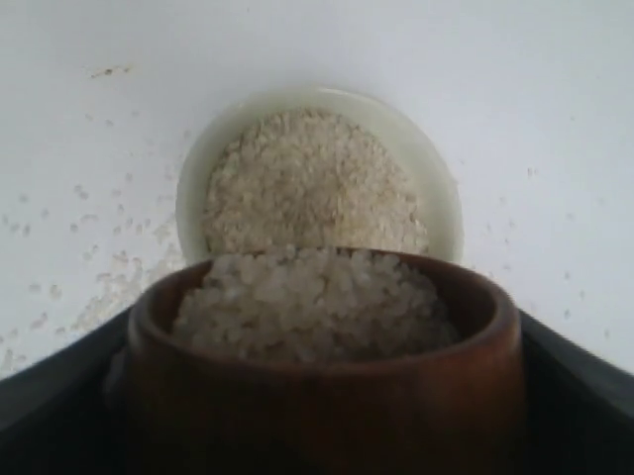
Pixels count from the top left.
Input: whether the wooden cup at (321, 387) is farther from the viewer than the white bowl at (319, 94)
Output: Nope.
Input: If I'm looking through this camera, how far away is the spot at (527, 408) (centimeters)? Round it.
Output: Roughly 9 centimeters.
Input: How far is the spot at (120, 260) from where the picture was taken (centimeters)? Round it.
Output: Roughly 24 centimeters.
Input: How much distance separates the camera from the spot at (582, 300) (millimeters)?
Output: Roughly 281 millimeters.
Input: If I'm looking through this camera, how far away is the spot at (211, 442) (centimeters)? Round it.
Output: Roughly 7 centimeters.
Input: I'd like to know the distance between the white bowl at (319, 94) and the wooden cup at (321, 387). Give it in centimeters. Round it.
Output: Roughly 19 centimeters.
